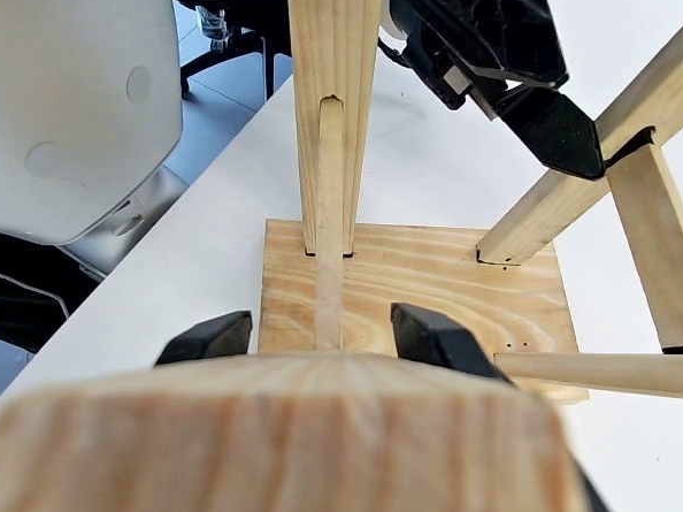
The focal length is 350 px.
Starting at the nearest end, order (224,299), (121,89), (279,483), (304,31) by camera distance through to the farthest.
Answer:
(279,483) < (304,31) < (121,89) < (224,299)

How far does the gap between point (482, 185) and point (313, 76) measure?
222mm

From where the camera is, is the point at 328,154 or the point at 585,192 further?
the point at 585,192

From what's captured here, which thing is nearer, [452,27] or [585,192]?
[452,27]

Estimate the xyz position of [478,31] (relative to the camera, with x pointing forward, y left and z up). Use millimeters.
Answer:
(147, -54, 88)

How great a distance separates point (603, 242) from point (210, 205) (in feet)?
1.077

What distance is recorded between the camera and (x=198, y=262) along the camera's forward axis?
26.0cm

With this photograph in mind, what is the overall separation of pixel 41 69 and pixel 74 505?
0.600 ft

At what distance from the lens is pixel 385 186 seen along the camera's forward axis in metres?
0.316

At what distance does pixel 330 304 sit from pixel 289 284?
14.4 centimetres

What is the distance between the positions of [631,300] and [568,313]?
0.060 m

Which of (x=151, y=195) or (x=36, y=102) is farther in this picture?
(x=151, y=195)

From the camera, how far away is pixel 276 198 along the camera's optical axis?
29.4 cm

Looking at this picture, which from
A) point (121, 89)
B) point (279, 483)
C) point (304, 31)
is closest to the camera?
point (279, 483)

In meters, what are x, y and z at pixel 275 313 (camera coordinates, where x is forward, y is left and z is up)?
(0.245, 0.047, -0.041)

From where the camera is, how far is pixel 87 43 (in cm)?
16.3

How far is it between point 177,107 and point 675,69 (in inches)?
10.14

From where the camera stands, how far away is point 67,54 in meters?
0.158

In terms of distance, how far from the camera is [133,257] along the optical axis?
256 millimetres

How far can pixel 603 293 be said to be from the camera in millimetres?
283

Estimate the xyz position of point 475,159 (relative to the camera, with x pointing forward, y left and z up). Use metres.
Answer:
(0.335, -0.124, 0.088)

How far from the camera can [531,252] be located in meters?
0.265

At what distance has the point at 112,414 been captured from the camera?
0.053 m
